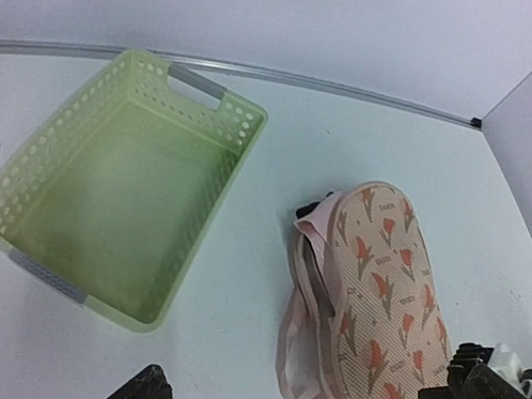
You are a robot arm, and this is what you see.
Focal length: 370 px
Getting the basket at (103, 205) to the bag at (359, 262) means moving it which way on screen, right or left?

right

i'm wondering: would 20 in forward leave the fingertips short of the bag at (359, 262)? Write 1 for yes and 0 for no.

0

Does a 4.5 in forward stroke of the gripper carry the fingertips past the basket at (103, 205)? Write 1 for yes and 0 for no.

0

